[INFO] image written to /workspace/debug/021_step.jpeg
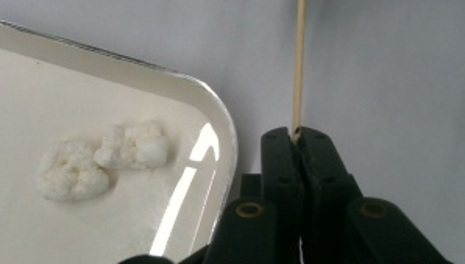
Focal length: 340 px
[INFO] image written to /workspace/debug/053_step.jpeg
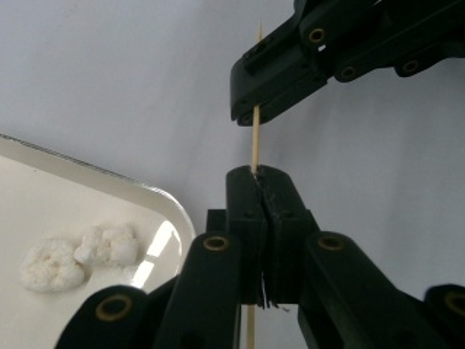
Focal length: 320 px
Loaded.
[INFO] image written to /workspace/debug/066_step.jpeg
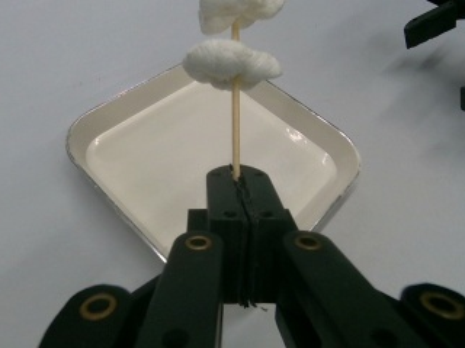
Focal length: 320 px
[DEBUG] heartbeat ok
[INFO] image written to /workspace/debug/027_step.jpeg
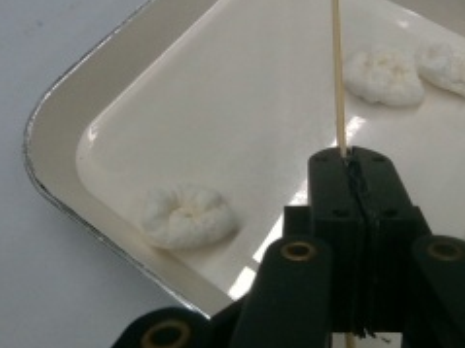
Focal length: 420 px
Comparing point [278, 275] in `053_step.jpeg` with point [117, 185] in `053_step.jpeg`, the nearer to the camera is point [278, 275] in `053_step.jpeg`.
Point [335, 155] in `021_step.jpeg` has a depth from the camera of 8.7 cm.
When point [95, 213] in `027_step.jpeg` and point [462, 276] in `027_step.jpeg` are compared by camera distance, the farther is point [95, 213] in `027_step.jpeg`.
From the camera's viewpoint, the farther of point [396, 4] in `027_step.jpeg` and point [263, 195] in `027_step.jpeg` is point [396, 4] in `027_step.jpeg`.
